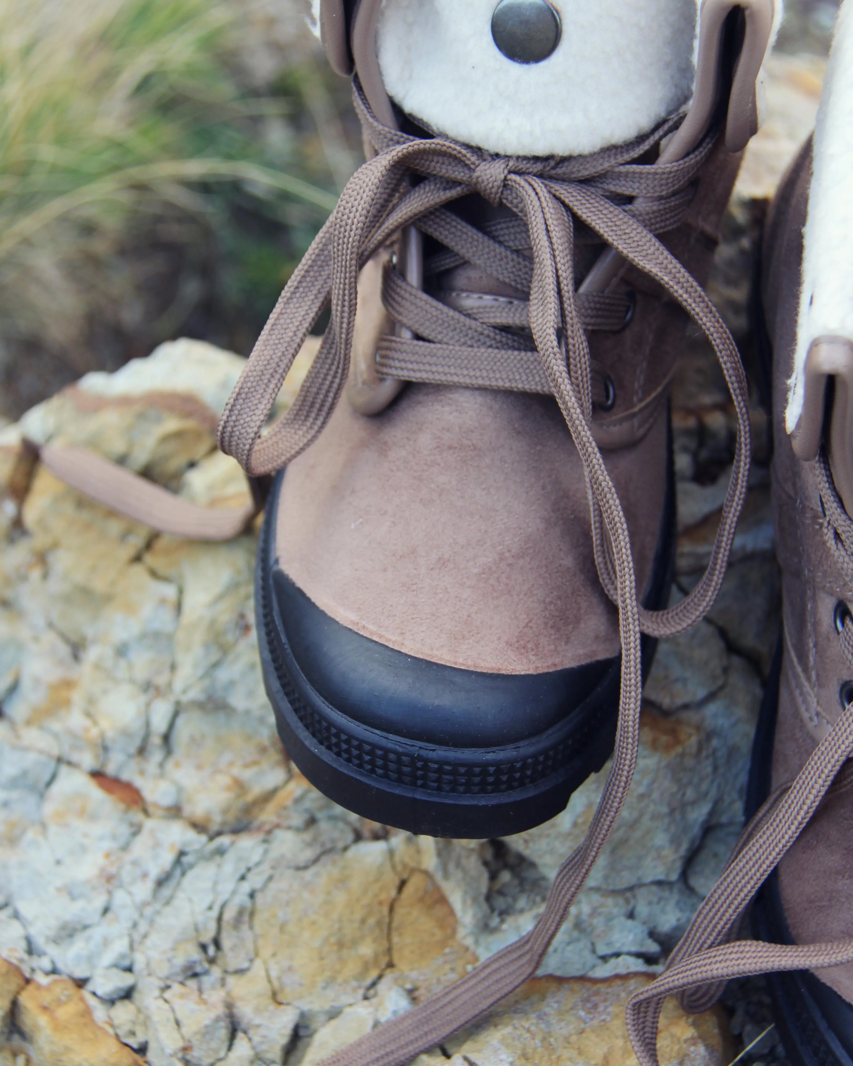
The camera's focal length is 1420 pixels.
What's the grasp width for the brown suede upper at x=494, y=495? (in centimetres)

11.9 cm

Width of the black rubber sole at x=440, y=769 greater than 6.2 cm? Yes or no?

yes

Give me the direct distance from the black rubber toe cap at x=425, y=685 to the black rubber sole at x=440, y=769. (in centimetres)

2.1 cm

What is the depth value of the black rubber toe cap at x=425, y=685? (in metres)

0.358 m

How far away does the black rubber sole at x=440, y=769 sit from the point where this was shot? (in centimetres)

35.7 cm

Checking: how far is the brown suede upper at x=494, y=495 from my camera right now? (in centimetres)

37.8 cm

